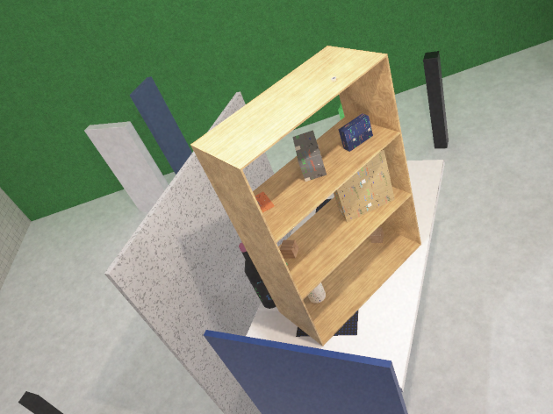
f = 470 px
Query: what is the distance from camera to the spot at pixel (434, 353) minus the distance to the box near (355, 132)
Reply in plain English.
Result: The distance from the camera to the spot at pixel (434, 353) exceeds that to the box near (355, 132) by 1.00 m.
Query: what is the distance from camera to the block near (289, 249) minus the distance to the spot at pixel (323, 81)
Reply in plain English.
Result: The distance from the camera to the block near (289, 249) exceeds that to the spot at pixel (323, 81) by 0.23 m.
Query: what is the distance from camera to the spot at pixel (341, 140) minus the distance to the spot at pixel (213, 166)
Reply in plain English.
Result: The distance from the camera to the spot at pixel (341, 140) exceeds that to the spot at pixel (213, 166) by 0.21 m.
